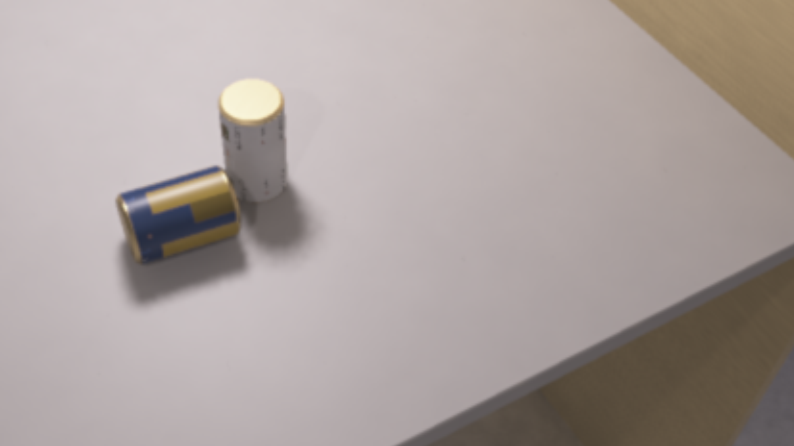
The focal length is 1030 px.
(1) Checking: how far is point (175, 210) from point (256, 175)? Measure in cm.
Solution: Approx. 10.2 cm
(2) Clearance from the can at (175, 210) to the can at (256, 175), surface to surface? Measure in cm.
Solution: Approx. 1.1 cm
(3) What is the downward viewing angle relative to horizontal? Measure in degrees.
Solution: Approx. 50 deg
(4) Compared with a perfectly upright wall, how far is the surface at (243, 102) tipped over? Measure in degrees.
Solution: Approx. 90 deg
